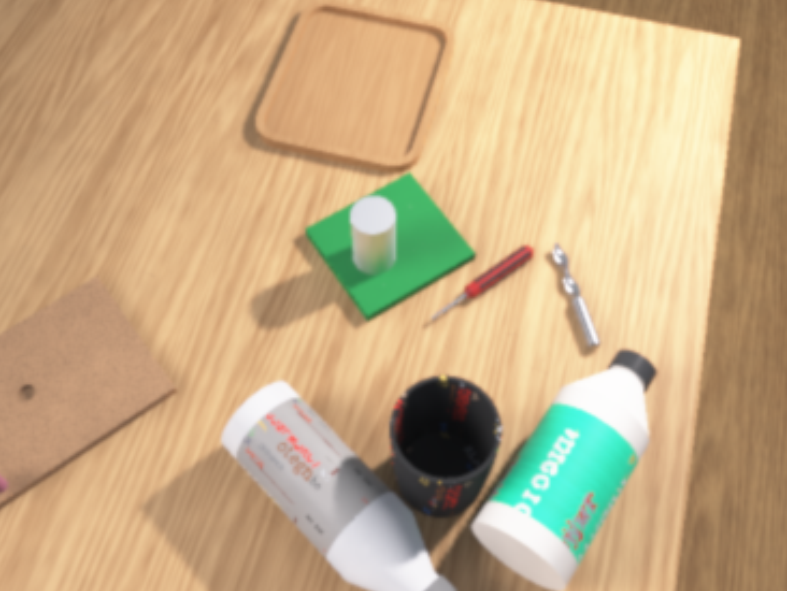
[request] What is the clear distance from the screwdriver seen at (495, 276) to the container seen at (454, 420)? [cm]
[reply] 8.2 centimeters.
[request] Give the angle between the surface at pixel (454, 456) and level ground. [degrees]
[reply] 0 degrees.
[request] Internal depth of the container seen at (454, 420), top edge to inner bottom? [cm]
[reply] 8.2 centimeters.
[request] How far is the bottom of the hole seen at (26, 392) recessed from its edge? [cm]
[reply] 0.6 centimeters.
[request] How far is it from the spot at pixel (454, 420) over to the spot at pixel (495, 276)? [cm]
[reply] 12.4 centimeters.
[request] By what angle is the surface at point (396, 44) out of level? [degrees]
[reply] 0 degrees.
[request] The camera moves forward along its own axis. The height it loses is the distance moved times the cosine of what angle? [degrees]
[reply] 28 degrees.
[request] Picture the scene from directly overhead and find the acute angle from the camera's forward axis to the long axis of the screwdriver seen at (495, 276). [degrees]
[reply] 53 degrees.
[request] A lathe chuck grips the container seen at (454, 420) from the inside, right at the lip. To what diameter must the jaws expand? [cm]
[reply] 6.2 centimeters.
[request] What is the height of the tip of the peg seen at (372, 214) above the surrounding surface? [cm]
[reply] 5.8 centimeters.
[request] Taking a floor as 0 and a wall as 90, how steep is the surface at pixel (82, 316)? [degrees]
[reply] 0 degrees.
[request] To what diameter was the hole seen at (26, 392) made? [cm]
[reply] 1.2 centimeters.
